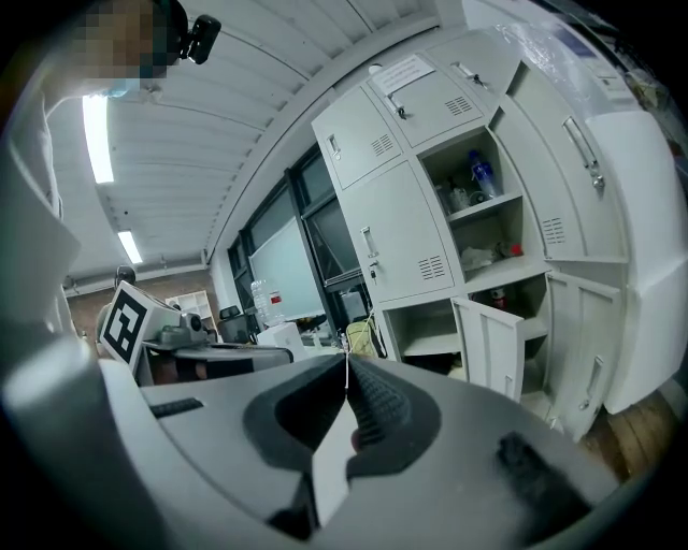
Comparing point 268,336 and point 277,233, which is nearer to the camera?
point 268,336

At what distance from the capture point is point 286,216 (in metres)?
2.166

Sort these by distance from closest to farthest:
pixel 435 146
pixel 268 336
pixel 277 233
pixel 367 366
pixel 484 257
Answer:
pixel 367 366, pixel 435 146, pixel 484 257, pixel 268 336, pixel 277 233

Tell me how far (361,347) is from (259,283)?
1083mm

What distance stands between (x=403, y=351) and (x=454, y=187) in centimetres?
72.3

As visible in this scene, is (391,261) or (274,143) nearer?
(391,261)

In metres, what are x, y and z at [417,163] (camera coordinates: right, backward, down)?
(0.232, -0.434, -0.350)

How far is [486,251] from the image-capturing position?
59.7cm

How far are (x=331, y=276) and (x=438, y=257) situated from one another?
145.0 centimetres

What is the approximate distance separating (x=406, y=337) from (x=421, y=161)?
2.387 feet

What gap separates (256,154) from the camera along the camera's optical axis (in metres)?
1.648

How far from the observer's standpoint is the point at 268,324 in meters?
1.394

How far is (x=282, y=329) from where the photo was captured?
1.363 m

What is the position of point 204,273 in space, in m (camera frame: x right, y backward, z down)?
(-3.674, -3.511, -0.010)

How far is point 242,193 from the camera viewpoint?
6.833 feet

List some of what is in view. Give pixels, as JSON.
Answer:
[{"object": "lockers", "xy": [452, 214]}]

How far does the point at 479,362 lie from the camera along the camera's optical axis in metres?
0.333

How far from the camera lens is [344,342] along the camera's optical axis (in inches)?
58.57
